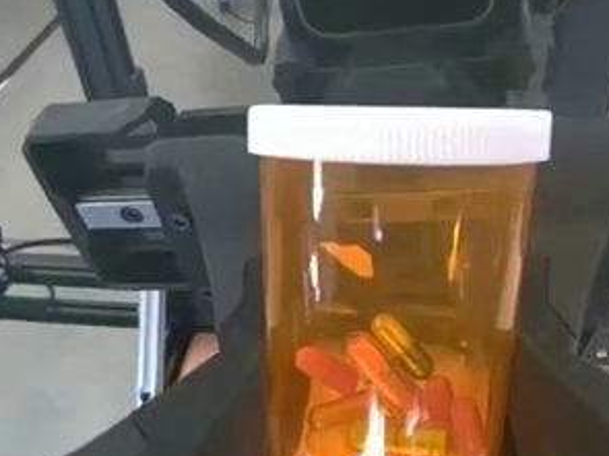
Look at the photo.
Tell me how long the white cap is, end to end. around 0.042 m
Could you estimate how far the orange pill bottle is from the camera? around 0.089 m
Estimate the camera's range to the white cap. around 0.086 m
